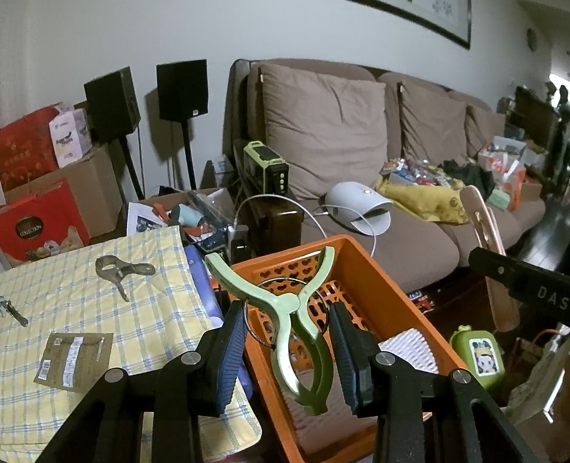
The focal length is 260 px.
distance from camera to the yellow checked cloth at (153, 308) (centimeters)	29.8
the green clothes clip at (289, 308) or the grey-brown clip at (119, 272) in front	green clothes clip
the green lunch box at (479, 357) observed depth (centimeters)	56.8
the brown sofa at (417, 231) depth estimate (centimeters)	77.1
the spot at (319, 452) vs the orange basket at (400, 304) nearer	spot at (319, 452)
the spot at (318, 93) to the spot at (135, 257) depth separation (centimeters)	49.1
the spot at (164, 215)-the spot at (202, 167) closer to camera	spot at (164, 215)
